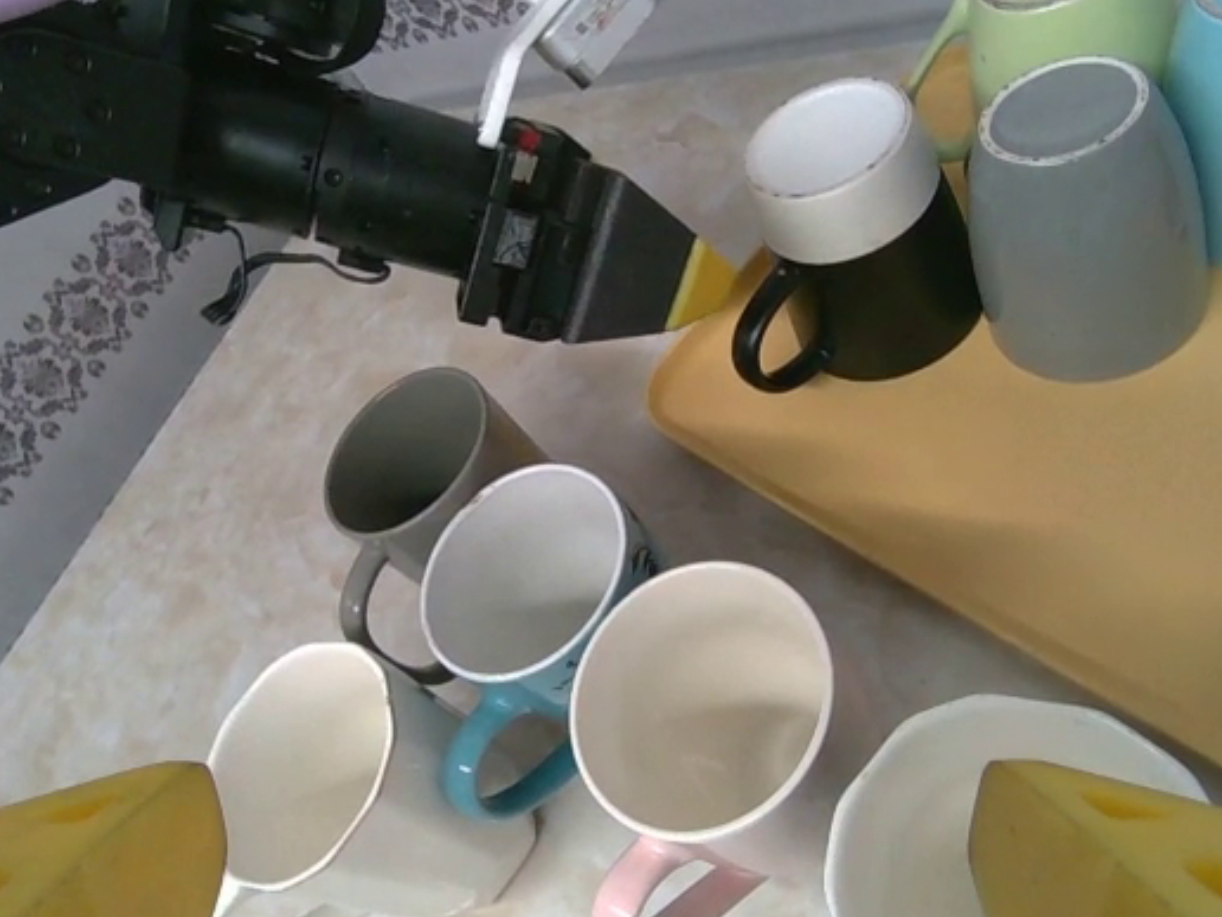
**If a vertical crop line were drawn between the black mug seen at (872, 278) and the grey mug seen at (1090, 254), which side, right or left, should you keep to retain the grey mug seen at (1090, 254)?**
Right.

**Pushing the grey mug seen at (1090, 254) leftward: does that bring it nearer the image centre?**
Yes.

